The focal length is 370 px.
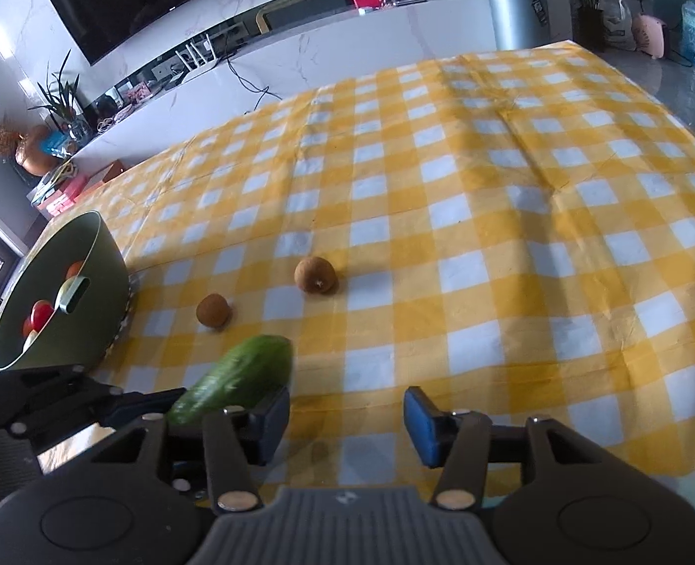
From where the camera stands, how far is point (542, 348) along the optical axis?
179 millimetres

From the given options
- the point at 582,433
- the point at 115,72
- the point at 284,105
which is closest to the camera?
the point at 582,433

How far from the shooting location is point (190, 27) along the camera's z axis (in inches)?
57.14

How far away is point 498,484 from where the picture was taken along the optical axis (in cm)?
13.7

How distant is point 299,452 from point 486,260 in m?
0.16

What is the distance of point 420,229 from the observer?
26.3 centimetres

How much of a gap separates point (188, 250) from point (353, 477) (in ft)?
0.90

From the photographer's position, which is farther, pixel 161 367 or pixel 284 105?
pixel 284 105

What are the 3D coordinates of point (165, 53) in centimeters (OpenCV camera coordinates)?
(-97.4, -125.7, 154.5)

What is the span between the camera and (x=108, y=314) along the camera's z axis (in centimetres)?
28.3

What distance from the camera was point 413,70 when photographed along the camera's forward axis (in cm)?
45.0

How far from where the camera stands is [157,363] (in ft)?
0.87

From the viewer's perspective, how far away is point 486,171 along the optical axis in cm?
27.1

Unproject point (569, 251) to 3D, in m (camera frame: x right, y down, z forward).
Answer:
(0.146, -0.022, 0.213)

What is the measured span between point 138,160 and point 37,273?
1.79m

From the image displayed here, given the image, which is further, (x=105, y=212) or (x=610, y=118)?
(x=105, y=212)

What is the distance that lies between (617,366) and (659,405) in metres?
0.03

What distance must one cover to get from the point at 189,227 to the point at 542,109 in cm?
39.8

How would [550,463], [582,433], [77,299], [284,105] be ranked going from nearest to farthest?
[550,463] < [582,433] < [77,299] < [284,105]

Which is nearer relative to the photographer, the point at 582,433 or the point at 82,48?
the point at 582,433

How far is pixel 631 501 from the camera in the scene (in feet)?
0.14

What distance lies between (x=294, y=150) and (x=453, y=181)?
0.645ft

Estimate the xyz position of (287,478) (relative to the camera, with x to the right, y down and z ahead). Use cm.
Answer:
(-3.3, 10.7, 18.1)
